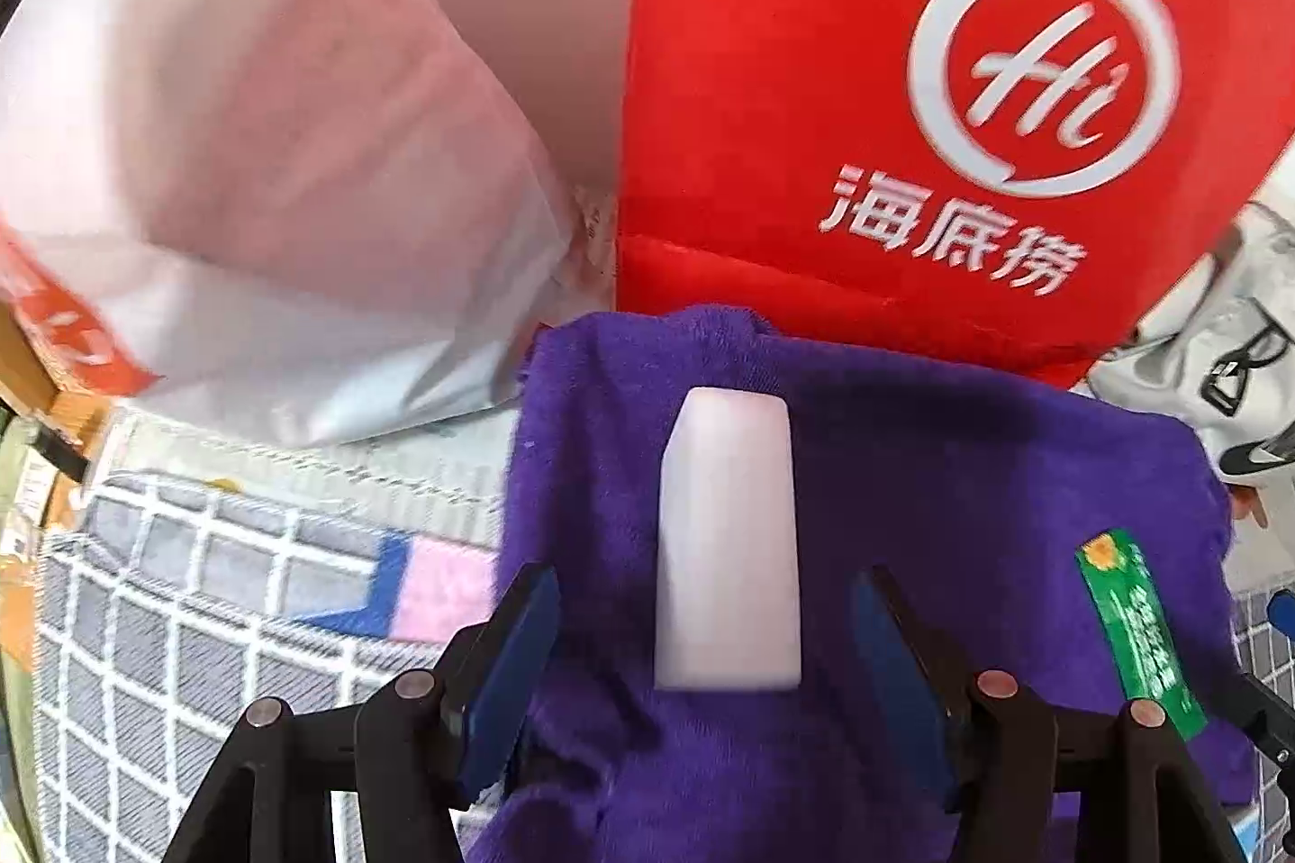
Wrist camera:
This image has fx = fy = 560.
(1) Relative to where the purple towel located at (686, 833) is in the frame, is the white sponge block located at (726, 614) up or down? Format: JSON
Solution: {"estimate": "up"}
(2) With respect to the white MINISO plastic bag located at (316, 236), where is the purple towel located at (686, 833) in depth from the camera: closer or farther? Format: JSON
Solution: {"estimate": "farther"}
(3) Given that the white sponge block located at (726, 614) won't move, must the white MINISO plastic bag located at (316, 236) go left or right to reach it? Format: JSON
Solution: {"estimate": "right"}
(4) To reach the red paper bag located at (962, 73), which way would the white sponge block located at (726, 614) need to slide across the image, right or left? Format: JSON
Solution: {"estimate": "right"}
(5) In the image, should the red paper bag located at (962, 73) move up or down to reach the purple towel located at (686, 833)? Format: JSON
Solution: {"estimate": "down"}
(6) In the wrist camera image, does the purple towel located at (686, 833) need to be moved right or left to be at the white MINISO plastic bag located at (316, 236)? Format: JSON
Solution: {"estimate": "left"}
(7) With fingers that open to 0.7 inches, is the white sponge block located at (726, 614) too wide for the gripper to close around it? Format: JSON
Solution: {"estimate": true}
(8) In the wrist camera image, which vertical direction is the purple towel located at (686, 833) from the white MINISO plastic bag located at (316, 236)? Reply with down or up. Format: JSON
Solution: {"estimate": "down"}
